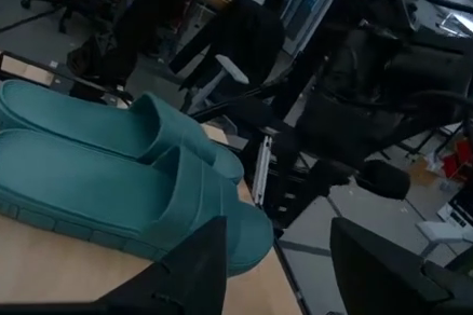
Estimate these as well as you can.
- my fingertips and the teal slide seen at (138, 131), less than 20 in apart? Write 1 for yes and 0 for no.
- 1
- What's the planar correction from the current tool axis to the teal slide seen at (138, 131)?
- 4.9 in to the left; 1.0 in down
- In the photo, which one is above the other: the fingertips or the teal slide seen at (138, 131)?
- the teal slide seen at (138, 131)
